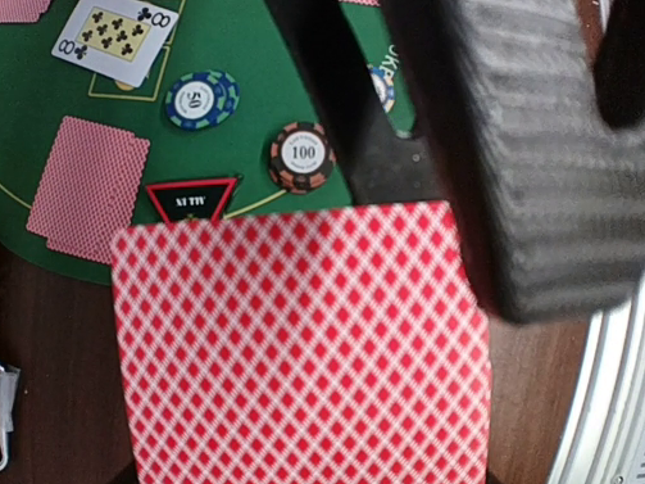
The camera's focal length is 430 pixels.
Which of the spot at (0,333) and the spot at (430,286) is at the front, depth-wise? Reply in plain English.
=> Of the spot at (0,333) and the spot at (430,286), the lower depth value goes to the spot at (430,286).
Give me the depth of the spot at (114,135). No need to be exact. Reply in plain English.
=> In this image, the depth of the spot at (114,135) is roughly 27 centimeters.
Which lies at a shorter distance from the camera: the spot at (325,378) or the spot at (578,455)? Reply in plain English.
=> Between the spot at (325,378) and the spot at (578,455), the one more in the foreground is the spot at (325,378).
Is the spot at (407,443) or is the spot at (314,186) the farther one from the camera? Reply in plain English.
=> When the spot at (407,443) and the spot at (314,186) are compared by camera distance, the farther is the spot at (314,186).
